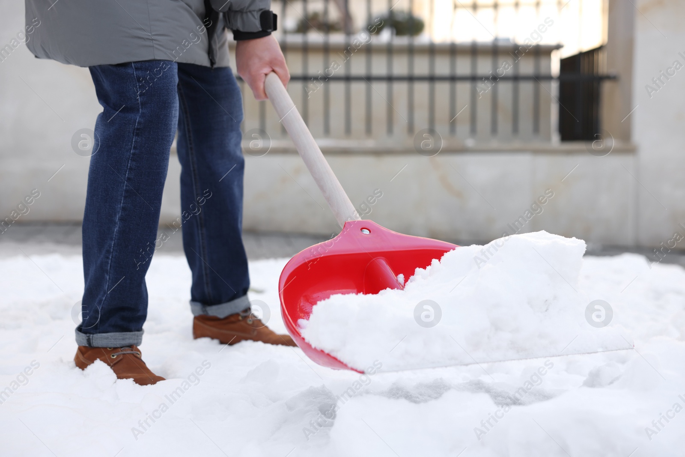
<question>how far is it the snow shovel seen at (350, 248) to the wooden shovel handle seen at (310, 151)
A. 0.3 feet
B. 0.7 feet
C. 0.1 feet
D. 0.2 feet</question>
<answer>B</answer>
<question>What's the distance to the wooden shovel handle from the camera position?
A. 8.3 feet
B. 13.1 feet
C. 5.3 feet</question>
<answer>C</answer>
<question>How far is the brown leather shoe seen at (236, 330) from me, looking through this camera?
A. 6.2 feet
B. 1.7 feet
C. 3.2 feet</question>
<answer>A</answer>
